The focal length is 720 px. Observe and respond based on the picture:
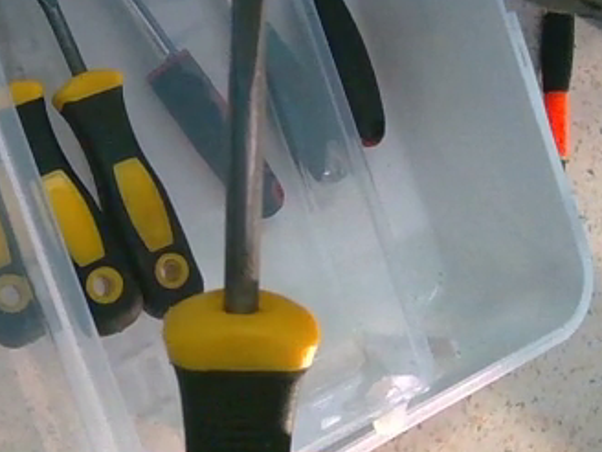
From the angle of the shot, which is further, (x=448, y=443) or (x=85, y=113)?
(x=448, y=443)

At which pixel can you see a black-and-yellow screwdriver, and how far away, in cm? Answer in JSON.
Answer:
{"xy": [230, 390], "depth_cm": 7.7}

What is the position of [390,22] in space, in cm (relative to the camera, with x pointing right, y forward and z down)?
(3.5, 29.5, -8.2)

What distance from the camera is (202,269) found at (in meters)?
0.260

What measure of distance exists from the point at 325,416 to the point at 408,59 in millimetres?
163

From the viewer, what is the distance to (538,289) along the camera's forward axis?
0.869ft

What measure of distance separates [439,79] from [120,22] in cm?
12.2

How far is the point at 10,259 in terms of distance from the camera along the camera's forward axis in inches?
5.77

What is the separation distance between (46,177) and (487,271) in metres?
0.190

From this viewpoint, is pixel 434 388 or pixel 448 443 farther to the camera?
pixel 448 443

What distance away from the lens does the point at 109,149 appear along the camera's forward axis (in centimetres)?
16.4

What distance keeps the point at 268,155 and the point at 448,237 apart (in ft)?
0.287

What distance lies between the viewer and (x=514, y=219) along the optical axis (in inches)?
10.66

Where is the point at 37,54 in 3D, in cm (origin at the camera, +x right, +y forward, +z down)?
(-6.2, 16.4, -4.1)

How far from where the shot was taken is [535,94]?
24.9 cm

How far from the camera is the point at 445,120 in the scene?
28.7 cm

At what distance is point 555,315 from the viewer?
0.252 meters

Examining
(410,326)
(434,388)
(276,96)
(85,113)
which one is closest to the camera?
(85,113)
